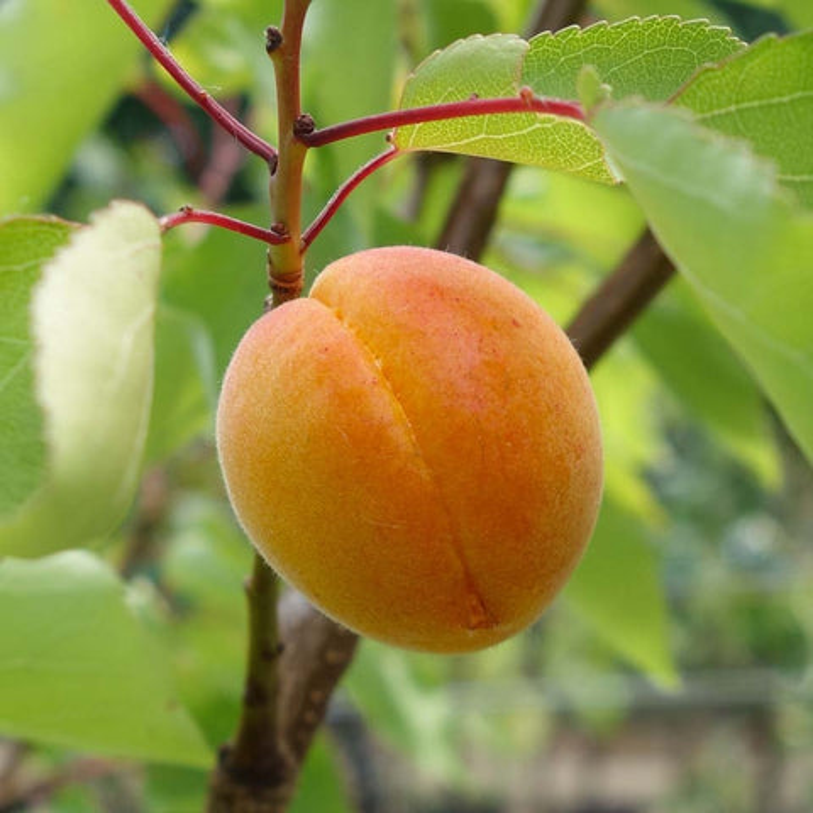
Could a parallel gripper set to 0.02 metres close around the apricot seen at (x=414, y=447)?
nope
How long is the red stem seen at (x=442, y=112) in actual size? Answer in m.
approximately 0.034 metres
